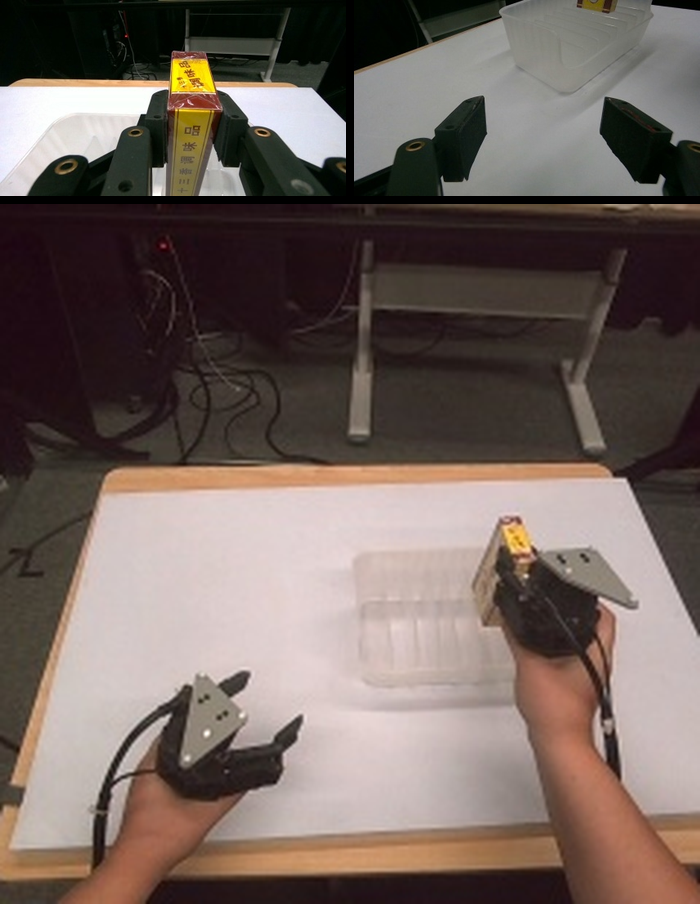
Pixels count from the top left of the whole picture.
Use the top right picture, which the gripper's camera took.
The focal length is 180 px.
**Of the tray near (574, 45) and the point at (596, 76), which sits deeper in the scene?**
tray near (574, 45)

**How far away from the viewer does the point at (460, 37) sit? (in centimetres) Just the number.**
42.6

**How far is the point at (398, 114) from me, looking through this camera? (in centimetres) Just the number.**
25.3

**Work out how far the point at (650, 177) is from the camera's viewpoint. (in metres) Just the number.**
0.070

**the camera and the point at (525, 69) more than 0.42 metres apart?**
no

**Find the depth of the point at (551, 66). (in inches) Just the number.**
8.9

